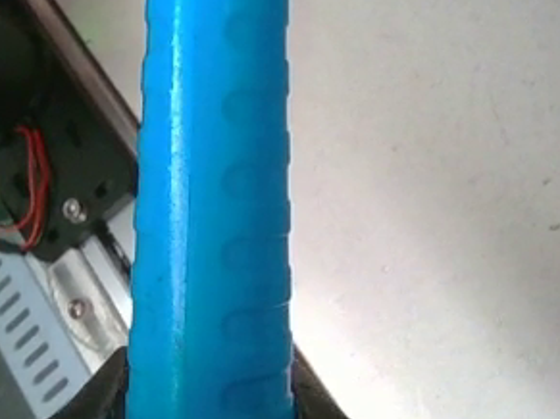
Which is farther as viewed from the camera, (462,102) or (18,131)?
(18,131)

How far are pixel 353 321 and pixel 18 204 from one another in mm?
184

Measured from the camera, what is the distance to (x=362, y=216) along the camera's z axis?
337 millimetres

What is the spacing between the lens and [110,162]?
0.38 meters

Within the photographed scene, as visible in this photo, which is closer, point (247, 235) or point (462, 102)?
point (247, 235)

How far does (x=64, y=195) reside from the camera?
38.0 centimetres

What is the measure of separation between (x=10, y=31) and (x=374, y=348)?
9.17 inches

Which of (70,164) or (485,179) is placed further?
(70,164)

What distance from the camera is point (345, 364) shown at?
0.33 meters

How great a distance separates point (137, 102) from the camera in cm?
38.9

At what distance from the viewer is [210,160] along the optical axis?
0.305 ft

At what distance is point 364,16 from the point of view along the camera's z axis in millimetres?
356

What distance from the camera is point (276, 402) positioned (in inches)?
3.81

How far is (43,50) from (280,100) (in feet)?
1.08

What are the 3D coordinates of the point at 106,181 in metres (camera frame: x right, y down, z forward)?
(-0.086, -0.014, 0.375)

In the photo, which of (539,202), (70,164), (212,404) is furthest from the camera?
(70,164)

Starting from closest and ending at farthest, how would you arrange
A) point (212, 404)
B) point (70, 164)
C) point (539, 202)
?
point (212, 404)
point (539, 202)
point (70, 164)

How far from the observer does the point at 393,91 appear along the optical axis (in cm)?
34.4

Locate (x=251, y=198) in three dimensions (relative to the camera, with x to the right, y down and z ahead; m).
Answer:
(-0.004, -0.001, 0.095)

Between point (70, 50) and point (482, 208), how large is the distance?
0.23 meters

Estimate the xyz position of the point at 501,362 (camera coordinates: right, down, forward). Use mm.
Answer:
(88, 61, 306)

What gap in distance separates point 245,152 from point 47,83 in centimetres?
32.6
